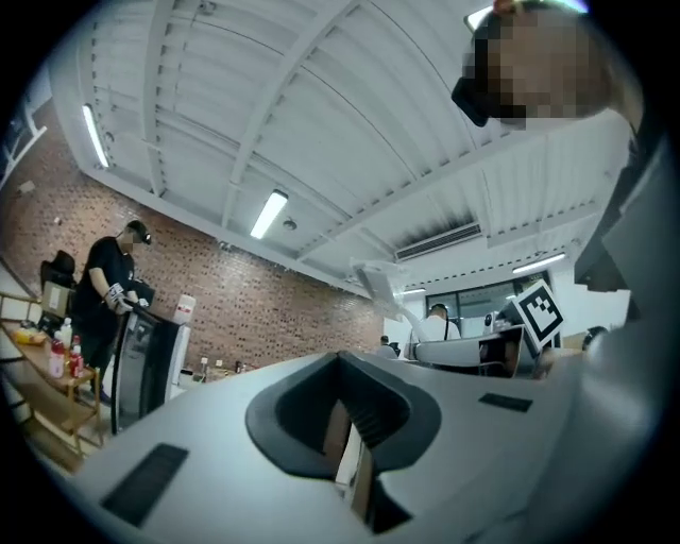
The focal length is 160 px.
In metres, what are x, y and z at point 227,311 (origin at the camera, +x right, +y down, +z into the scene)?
(-3.009, 1.057, 3.638)

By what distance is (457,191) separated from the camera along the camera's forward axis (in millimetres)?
2447

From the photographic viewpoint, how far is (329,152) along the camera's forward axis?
218.6 cm

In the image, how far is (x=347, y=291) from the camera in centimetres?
673.6

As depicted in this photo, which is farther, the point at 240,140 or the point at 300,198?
the point at 300,198

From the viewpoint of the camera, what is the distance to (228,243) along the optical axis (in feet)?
13.244

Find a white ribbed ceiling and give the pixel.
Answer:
(267, 107)

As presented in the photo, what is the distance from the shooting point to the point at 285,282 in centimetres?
498.3

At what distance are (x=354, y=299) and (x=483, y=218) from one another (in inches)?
213.16

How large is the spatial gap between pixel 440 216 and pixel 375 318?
577.2 cm

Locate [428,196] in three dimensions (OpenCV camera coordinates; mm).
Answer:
(1652, -1455, 2697)

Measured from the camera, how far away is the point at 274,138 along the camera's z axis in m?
1.974

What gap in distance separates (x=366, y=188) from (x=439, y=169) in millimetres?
1313

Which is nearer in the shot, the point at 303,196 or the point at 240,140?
the point at 240,140

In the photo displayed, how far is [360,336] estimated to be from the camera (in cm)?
658.8

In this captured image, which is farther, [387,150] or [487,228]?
[487,228]

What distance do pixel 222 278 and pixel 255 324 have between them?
5.071 feet

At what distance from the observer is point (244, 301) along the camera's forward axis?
158.23 inches
